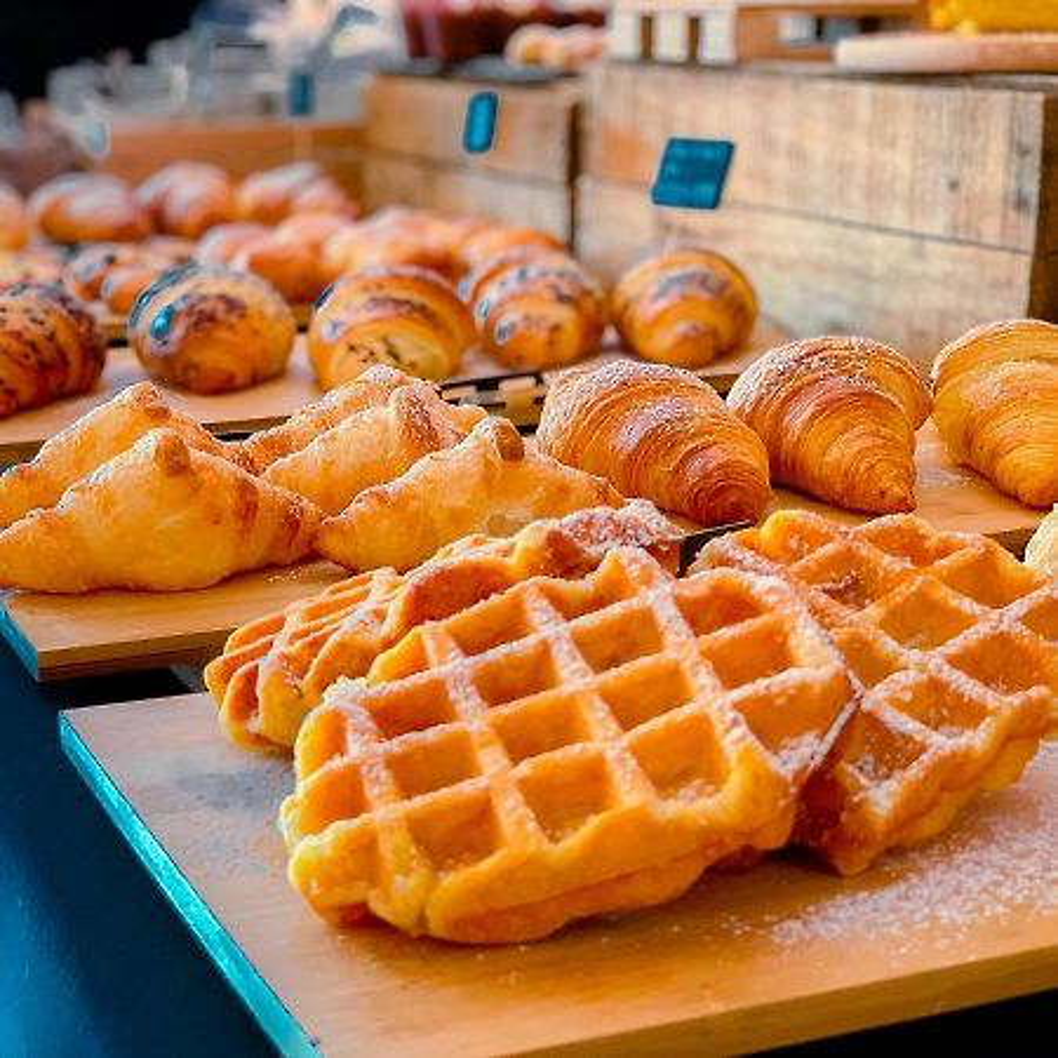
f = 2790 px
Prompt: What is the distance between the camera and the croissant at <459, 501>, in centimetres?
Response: Approximately 100.9 centimetres

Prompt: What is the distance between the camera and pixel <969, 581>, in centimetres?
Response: Approximately 90.9 centimetres

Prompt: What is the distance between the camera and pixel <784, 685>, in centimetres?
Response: Approximately 82.6 centimetres

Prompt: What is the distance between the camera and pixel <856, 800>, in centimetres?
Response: Approximately 83.3 centimetres

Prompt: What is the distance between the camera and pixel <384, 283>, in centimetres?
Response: Approximately 133.0 centimetres

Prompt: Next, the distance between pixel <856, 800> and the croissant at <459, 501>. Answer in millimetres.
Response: Approximately 233 millimetres

